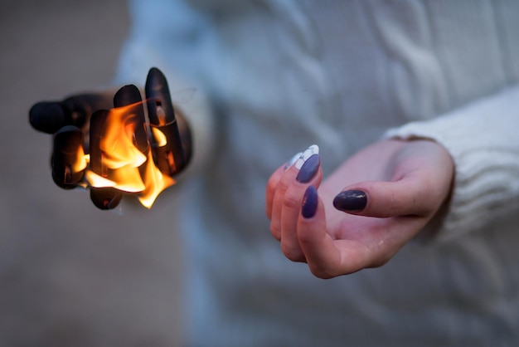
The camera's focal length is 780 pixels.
- What does the fire measure across? Roughly is fine. Write numbers in words.
- Six centimetres
- What's the camera's distance to the fire? Roughly is fine. Write numbers in words.
- Fifty centimetres
